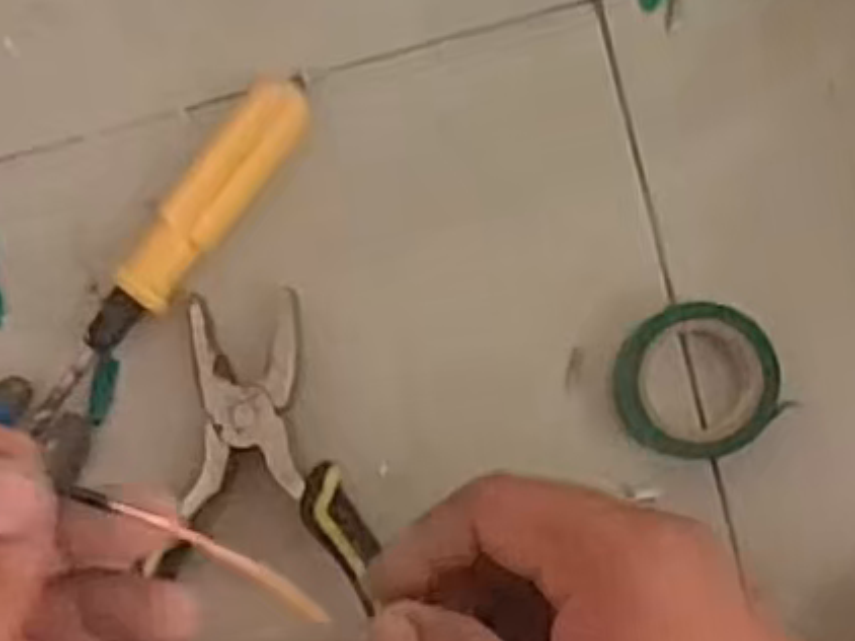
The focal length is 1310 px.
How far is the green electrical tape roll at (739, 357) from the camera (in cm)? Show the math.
Edges: (608, 382), (784, 382)
Physical span ≈ 6.3 cm
Span in pixels = 784 - 608 = 176 px
Distance = focal length × physical span / span in pixels = 1310 × 6.3 / 176 = 46.9 cm
